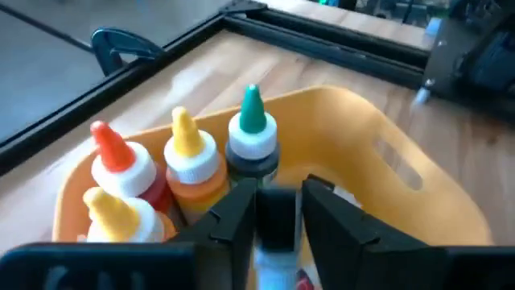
**Question:** left or right for the orange-yellow tray at (386,161)
Answer in a sentence.
**Answer:** To reach the orange-yellow tray at (386,161), the hand has to go right.

**Question:** What's the approach distance from the fingertips to the orange-yellow tray at (386,161)? Answer in a sentence.
**Answer:** Along the gripper's pointing direction, the orange-yellow tray at (386,161) lies ahead of the fingertips by 7.5cm.

